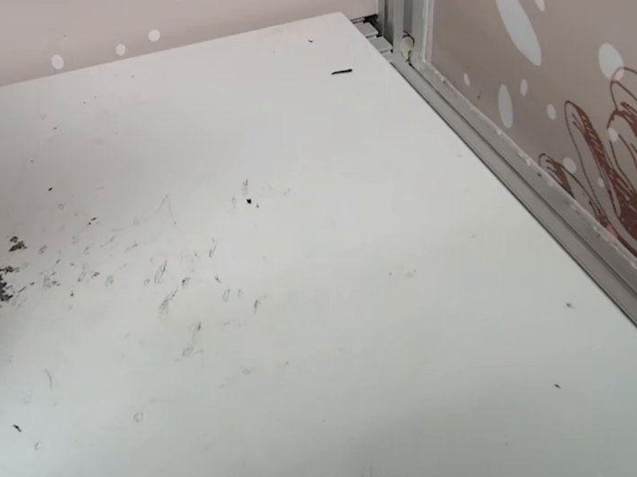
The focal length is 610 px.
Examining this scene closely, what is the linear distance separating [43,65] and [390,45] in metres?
0.288

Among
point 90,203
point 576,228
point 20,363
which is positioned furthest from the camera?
point 576,228

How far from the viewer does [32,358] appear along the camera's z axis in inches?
10.86

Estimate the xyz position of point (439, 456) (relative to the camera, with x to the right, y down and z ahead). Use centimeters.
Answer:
(4.5, 7.6, 23.9)

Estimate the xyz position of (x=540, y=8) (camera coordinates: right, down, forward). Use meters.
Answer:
(0.137, -0.134, 0.372)

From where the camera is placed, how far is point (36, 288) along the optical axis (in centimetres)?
30.7

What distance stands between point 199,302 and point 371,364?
8.7 cm

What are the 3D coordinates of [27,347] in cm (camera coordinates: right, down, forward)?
(-13.4, 4.6, 28.1)

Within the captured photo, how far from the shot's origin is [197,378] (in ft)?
0.873

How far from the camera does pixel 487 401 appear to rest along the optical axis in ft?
0.835

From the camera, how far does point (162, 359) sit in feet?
0.897

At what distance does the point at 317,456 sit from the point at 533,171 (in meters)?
0.270

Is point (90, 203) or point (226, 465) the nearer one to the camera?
point (226, 465)

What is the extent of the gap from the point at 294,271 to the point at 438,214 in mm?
86

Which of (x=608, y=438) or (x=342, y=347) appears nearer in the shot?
(x=608, y=438)

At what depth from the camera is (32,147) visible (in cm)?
39.6

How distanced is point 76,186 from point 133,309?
0.108 m

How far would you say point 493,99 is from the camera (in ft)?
1.498

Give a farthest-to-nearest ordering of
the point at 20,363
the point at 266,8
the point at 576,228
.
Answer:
the point at 266,8 > the point at 576,228 > the point at 20,363

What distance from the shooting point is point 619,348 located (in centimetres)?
26.9

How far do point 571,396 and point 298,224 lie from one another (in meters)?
0.151

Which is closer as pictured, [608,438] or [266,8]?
[608,438]

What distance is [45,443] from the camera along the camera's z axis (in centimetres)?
24.8
